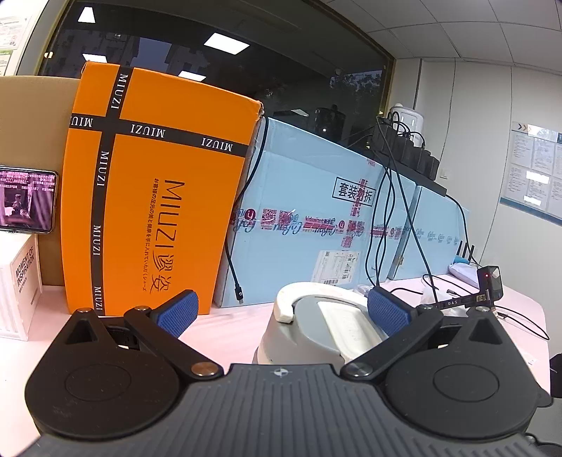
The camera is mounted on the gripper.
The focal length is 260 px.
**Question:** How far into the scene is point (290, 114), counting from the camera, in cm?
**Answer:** 335.0 cm

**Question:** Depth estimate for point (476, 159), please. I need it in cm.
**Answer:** 184.9 cm

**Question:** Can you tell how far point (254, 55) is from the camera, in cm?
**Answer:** 309.7 cm

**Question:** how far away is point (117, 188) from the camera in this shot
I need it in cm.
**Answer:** 22.8 cm

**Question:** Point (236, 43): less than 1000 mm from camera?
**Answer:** No

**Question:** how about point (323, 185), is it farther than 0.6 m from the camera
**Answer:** No

